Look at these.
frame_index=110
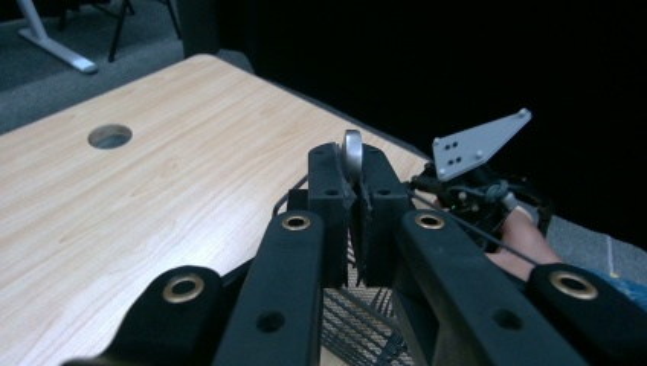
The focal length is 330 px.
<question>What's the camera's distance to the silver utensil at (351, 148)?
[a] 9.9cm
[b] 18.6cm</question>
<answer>a</answer>
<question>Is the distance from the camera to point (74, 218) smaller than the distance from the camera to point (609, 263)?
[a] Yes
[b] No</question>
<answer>a</answer>
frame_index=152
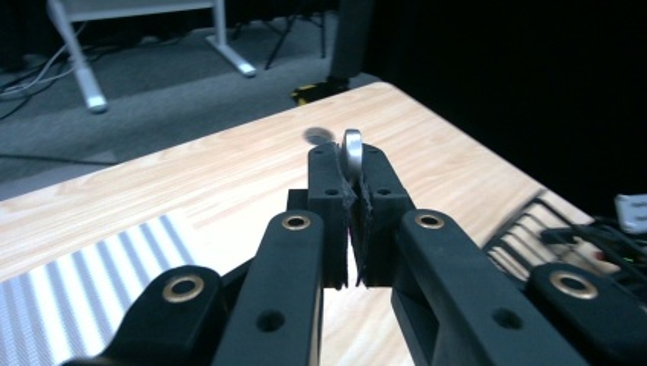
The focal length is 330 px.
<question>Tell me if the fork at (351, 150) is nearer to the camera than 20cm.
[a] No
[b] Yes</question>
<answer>b</answer>
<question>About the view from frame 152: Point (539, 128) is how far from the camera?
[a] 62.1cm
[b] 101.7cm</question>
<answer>b</answer>
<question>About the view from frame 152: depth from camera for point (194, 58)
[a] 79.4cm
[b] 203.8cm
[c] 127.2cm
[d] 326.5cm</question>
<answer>b</answer>
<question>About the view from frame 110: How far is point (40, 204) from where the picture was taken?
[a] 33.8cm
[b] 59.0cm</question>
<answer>a</answer>
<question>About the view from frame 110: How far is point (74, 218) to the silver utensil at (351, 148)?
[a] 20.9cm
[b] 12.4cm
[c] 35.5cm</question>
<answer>c</answer>
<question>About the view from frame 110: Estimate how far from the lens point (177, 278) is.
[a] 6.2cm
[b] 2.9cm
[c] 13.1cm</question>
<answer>a</answer>
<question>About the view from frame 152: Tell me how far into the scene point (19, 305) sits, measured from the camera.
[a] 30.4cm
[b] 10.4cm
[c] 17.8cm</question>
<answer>a</answer>
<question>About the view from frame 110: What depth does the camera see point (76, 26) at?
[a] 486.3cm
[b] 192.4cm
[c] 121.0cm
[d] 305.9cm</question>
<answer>b</answer>
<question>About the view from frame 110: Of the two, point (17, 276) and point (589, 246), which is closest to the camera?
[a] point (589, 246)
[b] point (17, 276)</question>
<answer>b</answer>
